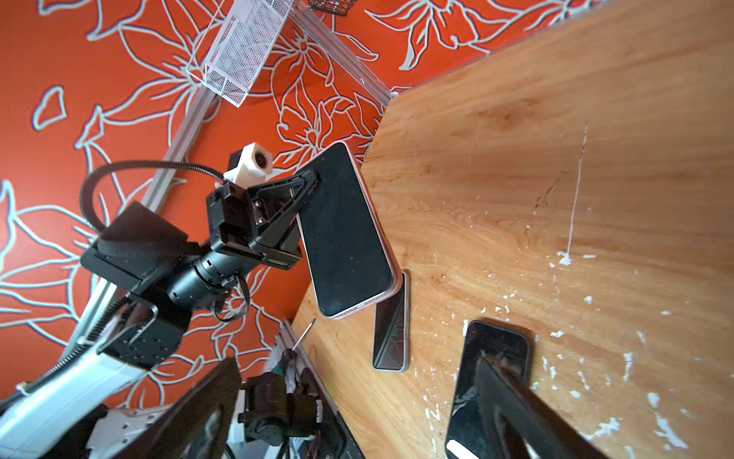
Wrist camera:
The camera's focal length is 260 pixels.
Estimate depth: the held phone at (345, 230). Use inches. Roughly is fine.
Somewhere near 9in.

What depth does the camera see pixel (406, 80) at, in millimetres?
About 750mm.

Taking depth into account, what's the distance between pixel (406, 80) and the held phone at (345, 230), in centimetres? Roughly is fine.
approx 67cm

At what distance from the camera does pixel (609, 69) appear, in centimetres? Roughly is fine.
It's 33cm away.

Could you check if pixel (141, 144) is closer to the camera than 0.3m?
No.

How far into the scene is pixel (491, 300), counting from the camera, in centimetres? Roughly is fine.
Close to 33cm.

